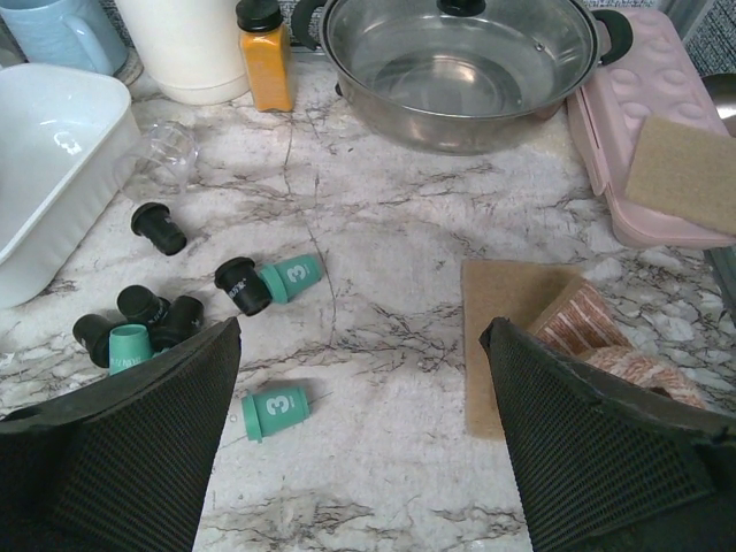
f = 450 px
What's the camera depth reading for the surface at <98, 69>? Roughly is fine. 48 centimetres.
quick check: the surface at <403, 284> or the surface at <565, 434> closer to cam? The surface at <565, 434>.
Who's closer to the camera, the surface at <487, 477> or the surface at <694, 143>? The surface at <487, 477>.
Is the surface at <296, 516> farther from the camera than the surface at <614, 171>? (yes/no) No.
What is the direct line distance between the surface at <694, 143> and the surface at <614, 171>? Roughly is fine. 6 centimetres.
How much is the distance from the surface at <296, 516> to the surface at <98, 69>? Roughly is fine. 49 centimetres.
